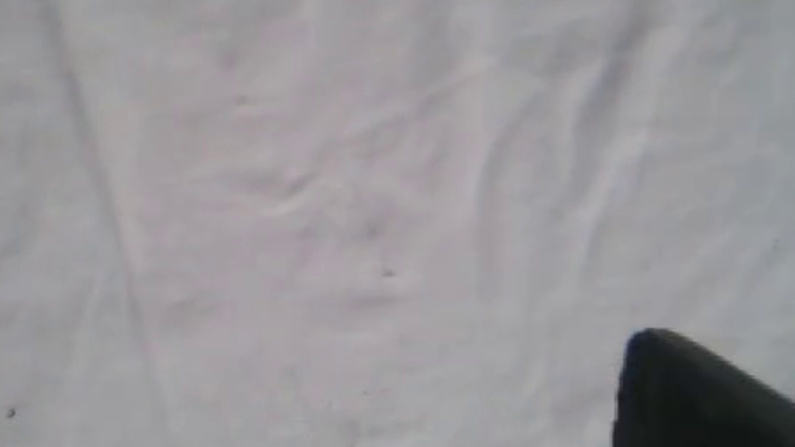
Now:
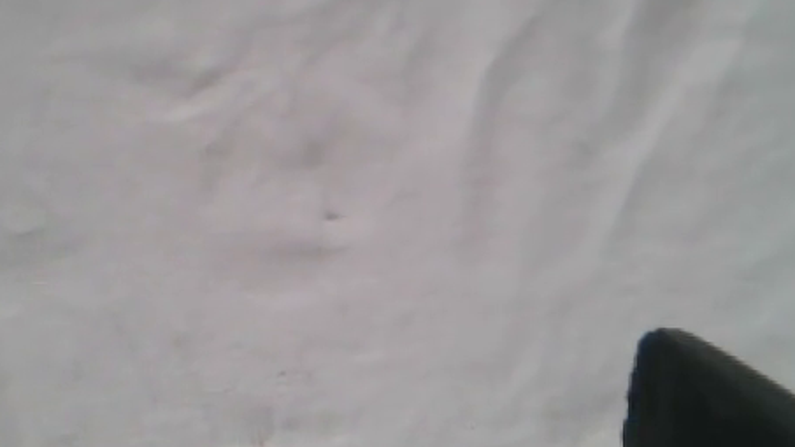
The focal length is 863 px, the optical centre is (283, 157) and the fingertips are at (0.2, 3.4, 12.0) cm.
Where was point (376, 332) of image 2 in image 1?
[428, 355]
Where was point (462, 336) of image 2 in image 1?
[488, 354]
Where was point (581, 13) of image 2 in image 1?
[541, 121]
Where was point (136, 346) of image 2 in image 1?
[259, 380]
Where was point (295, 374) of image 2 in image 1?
[373, 393]
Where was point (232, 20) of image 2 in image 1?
[311, 144]
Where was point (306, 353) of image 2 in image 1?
[380, 376]
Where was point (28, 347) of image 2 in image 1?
[184, 387]
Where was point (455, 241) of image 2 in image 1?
[475, 285]
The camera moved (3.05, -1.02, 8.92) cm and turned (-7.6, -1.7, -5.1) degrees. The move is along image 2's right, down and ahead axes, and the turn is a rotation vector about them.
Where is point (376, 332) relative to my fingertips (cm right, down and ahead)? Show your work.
Match in image 1: (428, 355)
Lens distortion: small
Corrected for the turn = (428, 355) rotated by (7.6, 1.7, 5.1) degrees = (438, 251)
Disparity in y = 251 − 332 = -81 px
Pixels from centre = 251 − 157 = 94 px
Depth = (focal length × move down − pixels from centre × move ahead) ÷ disparity = (863 × (-1.02) − 94 × 8.92) ÷ (-81) = (-880.26 − 838.48) ÷ (-81) = -1718.74 ÷ (-81) = 21.2 cm
Right of the camera = (x − centre x) × depth ÷ focal length = (376 − 283) × 21.2 ÷ 863 = 2.3 cm
Down from the camera = (y − centre y) × depth ÷ focal length = (332 − 157) × 21.2 ÷ 863 = 4.3 cm
Offset = (right, down, depth) − fingertips = (2.3, 4.3, 21.2) − (0.2, 3.4, 12.0) = (2.1, 0.9, 9.2) cm
Would closing now pinch that exact spot? no
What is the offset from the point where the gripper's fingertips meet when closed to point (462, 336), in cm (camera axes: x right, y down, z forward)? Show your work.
Match in image 1: (488, 354)
Lens distortion: small
Corrected for the turn = (488, 354) rotated by (7.6, 1.7, 5.1) degrees = (497, 256)
Disparity in y = 256 − 336 = -80 px
Pixels from centre = 256 − 157 = 99 px
Depth = (focal length × move down − pixels from centre × move ahead) ÷ disparity = (863 × (-1.02) − 99 × 8.92) ÷ (-80) = (-880.26 − 883.08) ÷ (-80) = -1763.34 ÷ (-80) = 22.0 cm
Right of the camera = (x − centre x) × depth ÷ focal length = (462 − 283) × 22.0 ÷ 863 = 4.6 cm
Down from the camera = (y − centre y) × depth ÷ focal length = (336 − 157) × 22.0 ÷ 863 = 4.6 cm
Offset = (right, down, depth) − fingertips = (4.6, 4.6, 22.0) − (0.2, 3.4, 12.0) = (4.4, 1.2, 10.0) cm
Would closing now pinch that exact spot? no
